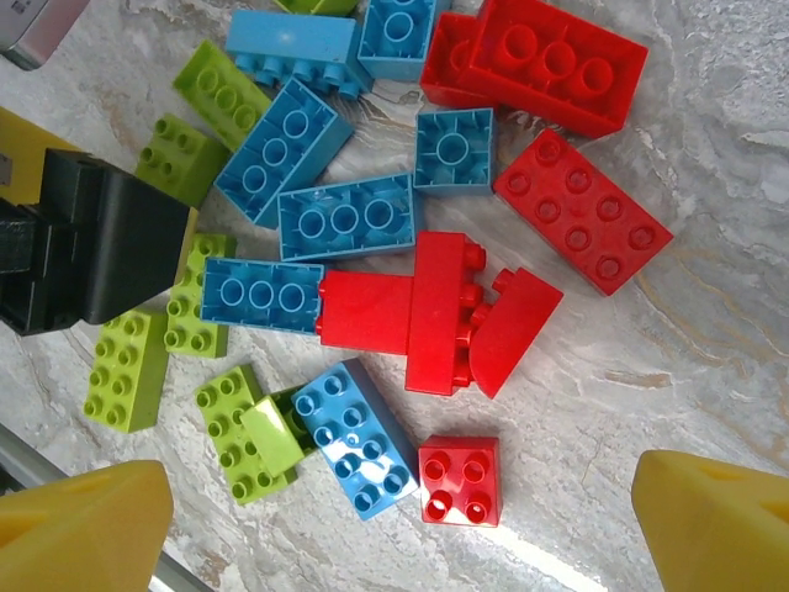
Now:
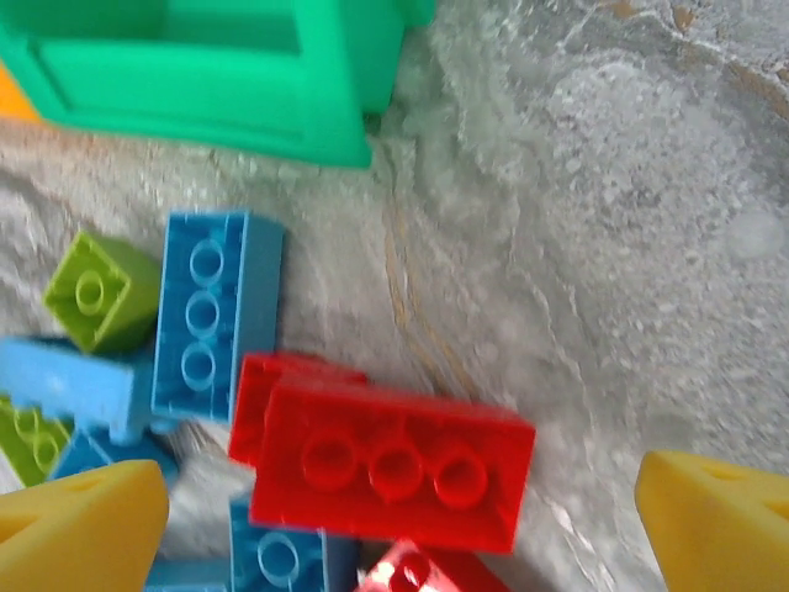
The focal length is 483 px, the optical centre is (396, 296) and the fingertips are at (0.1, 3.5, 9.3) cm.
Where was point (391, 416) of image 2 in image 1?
[559, 24]
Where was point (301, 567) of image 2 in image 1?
[469, 154]
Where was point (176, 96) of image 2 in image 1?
out of view
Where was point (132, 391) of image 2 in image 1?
[352, 35]
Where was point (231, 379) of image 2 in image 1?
[427, 31]
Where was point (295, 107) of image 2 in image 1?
out of view
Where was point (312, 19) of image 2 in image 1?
out of view
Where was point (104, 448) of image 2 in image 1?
[311, 90]
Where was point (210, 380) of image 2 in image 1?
[407, 36]
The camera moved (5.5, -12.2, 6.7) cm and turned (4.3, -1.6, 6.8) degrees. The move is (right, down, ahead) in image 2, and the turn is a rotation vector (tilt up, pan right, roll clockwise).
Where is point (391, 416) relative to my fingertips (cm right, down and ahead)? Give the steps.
Match in image 1: (559, 24)
Lens distortion: small
Corrected for the turn = (559, 24) rotated by (-4.3, 1.6, -6.8) degrees = (537, 50)
Parallax in y = 50 - 416 = -366 px
Pixels from centre = 50 - 296 = -246 px
Depth = (focal length * move down - pixels from centre * move ahead) / parallax = (483 * (-12.2) - (-246) * 6.7) / (-366) = (-5892.6 - (-1648.2)) / (-366) = -4244.4 / (-366) = 11.6 cm
Right of the camera = (x - centre x) * depth / focal length = (391 - 396) * 11.6 / 483 = -0.1 cm
Down from the camera = (y - centre y) * depth / focal length = (416 - 296) * 11.6 / 483 = 2.9 cm
From the fingertips = (right, down, depth) - fingertips = (-0.1, 2.9, 11.6) - (0.1, 3.5, 9.3) = (-0.2, -0.6, 2.3) cm
If I closed now, would that point be between the fingertips? no
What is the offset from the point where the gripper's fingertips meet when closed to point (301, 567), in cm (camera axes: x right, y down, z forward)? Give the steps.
Match in image 1: (469, 154)
Lens distortion: small
Corrected for the turn = (469, 154) rotated by (-4.3, 1.6, -6.8) degrees = (466, 184)
Parallax in y = 184 - 567 = -383 px
Pixels from centre = 184 - 296 = -112 px
Depth = (focal length * move down - pixels from centre * move ahead) / parallax = (483 * (-12.2) - (-112) * 6.7) / (-383) = (-5892.6 - (-750.4)) / (-383) = -5142.2 / (-383) = 13.4 cm
Right of the camera = (x - centre x) * depth / focal length = (301 - 396) * 13.4 / 483 = -2.6 cm
Down from the camera = (y - centre y) * depth / focal length = (567 - 296) * 13.4 / 483 = 7.5 cm
From the fingertips = (right, down, depth) - fingertips = (-2.6, 7.5, 13.4) - (0.1, 3.5, 9.3) = (-2.7, 4.0, 4.1) cm
If I closed now, would that point be between the fingertips? no
